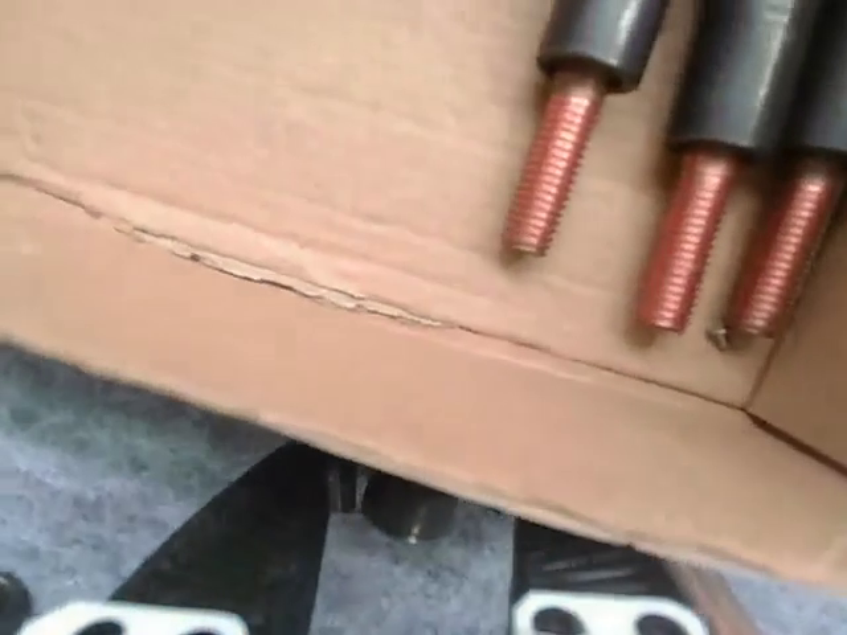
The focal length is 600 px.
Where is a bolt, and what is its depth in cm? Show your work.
Location: (575, 105)
Edges: (524, 253), (584, 72)
Size in pixels = sqrt((584 - 524)^2 + (253 - 72)^2) = 191 px
Real size: about 3.1 cm
Distance = focal length * real size / size in pixels = 600 * 3.1 / 191 = 9.7 cm
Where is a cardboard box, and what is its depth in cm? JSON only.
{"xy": [257, 191], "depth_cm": 11.3}
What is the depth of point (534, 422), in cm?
8.6
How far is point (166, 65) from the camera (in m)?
0.114
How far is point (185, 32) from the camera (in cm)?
11.2
